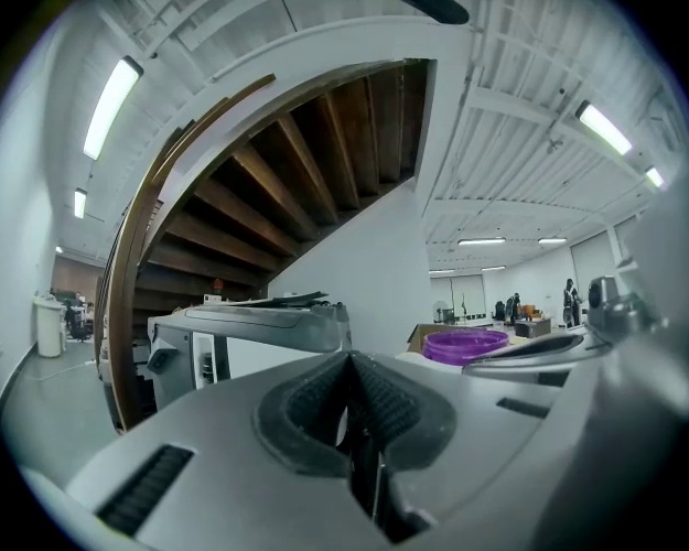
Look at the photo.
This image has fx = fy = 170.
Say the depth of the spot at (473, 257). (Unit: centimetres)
roughly 379.7 centimetres
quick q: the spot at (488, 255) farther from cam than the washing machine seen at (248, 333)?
yep
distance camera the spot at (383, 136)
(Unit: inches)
roughly 41.4 inches
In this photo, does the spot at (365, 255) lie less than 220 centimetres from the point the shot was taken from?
yep
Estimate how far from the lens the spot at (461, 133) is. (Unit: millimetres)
roughly 1081 millimetres
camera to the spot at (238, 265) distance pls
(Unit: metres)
roughly 1.376 metres
